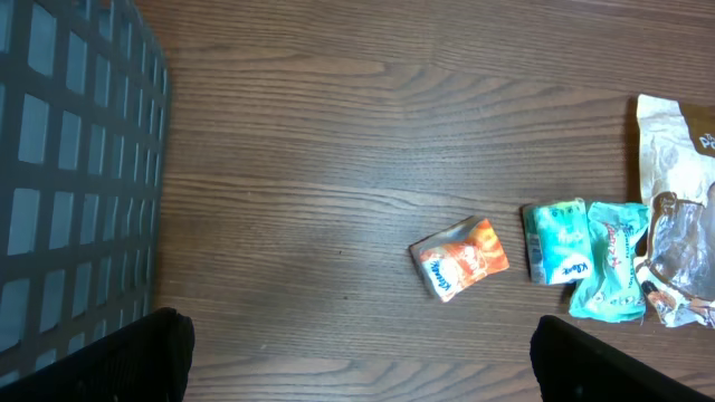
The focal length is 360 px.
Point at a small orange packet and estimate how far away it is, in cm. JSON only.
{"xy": [460, 255], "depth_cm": 31.6}
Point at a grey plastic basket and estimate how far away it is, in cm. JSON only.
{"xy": [85, 89], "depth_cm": 17.4}
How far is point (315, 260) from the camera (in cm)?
33.7
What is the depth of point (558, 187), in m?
0.364
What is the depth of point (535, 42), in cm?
36.7
